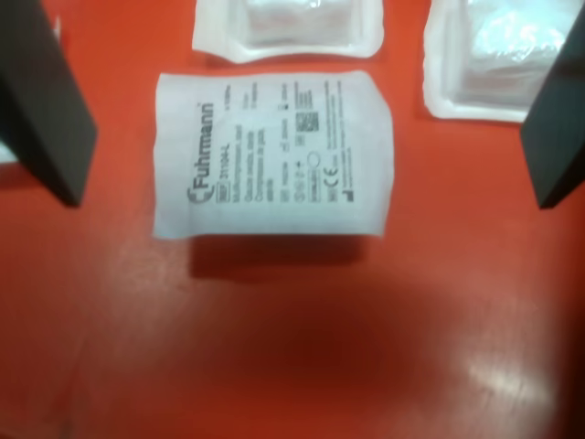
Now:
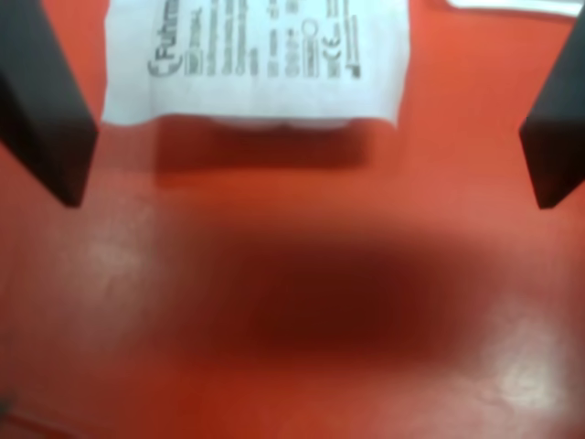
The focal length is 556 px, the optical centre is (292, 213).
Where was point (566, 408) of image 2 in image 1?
out of view
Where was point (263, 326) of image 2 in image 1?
[279, 397]
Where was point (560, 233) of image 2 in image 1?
[518, 319]
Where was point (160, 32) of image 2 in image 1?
[197, 164]
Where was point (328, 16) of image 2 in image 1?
[328, 149]
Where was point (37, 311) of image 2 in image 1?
[104, 384]
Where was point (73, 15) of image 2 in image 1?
[122, 127]
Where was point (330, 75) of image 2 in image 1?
[329, 200]
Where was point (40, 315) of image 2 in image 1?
[107, 387]
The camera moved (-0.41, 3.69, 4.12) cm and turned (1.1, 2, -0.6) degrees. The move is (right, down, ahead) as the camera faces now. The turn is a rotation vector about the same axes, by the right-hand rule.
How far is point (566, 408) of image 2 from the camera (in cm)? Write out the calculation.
In image 1: out of view, so can't triangulate
Depth by eye: about 14.4 cm
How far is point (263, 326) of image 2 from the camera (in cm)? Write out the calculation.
In image 1: (279, 397)
Lens distortion: small
Corrected for the turn = (279, 397) rotated by (-1.1, -2, 0.6) degrees = (257, 409)
Shift in y = 409 - 326 = 83 px
Pixels from centre = 409 - 213 = 196 px
Depth = (focal length * move down - pixels from centre * move ahead) / shift = (556 * 3.69 - 196 * 4.12) / 83 = (2051.64 - 807.52) / 83 = 1244.12 / 83 = 15.0 cm
